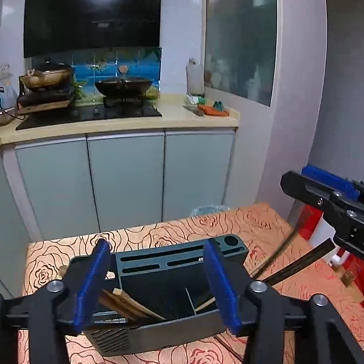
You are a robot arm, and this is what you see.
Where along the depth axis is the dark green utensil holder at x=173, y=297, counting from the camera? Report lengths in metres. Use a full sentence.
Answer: From the lens, the dark green utensil holder at x=173, y=297 is about 0.259 m away.
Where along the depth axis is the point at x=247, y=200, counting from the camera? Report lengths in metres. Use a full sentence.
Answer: From the lens, the point at x=247, y=200 is about 1.117 m away.
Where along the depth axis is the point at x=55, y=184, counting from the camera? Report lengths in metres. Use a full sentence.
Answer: From the lens, the point at x=55, y=184 is about 0.971 m away.
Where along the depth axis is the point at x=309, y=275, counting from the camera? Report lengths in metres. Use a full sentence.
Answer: From the lens, the point at x=309, y=275 is about 0.410 m away.
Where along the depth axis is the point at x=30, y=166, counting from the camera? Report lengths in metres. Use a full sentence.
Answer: From the lens, the point at x=30, y=166 is about 0.877 m away.
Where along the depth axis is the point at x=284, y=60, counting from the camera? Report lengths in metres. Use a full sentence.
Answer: From the lens, the point at x=284, y=60 is about 0.730 m away.
